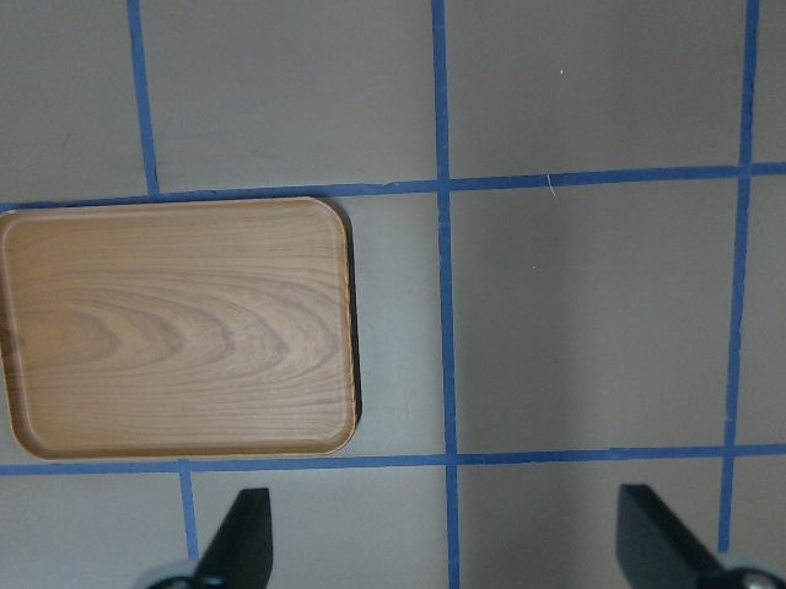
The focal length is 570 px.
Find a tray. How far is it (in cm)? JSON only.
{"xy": [170, 330], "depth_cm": 49.8}
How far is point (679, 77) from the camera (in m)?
0.450
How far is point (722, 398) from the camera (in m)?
0.491
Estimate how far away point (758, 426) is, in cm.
49.3
